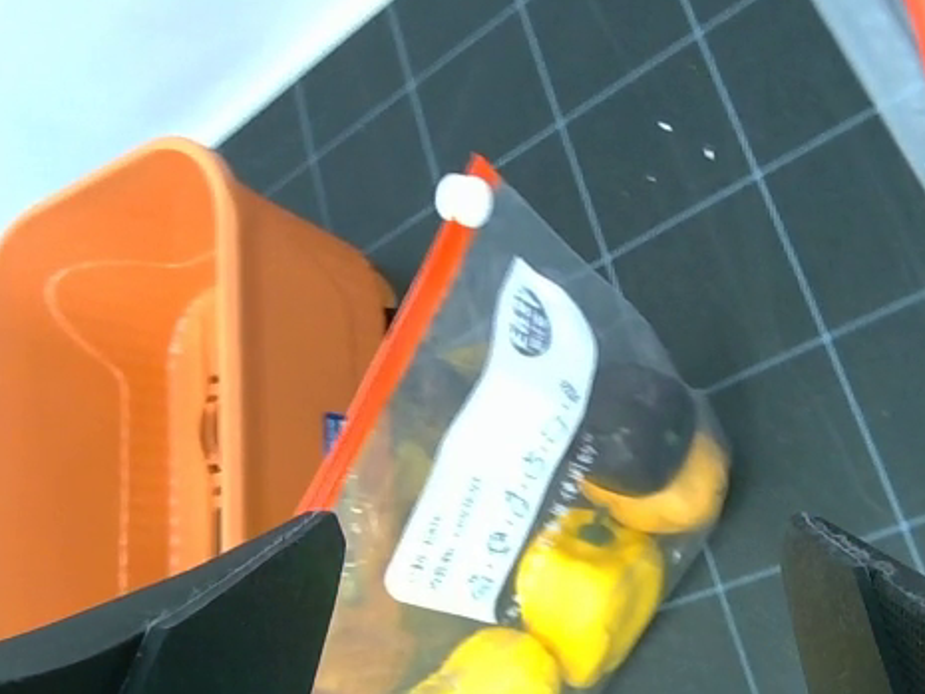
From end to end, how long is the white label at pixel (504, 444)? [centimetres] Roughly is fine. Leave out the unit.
13
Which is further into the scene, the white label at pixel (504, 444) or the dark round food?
dark round food
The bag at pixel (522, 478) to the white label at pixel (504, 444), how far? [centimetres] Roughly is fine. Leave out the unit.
2
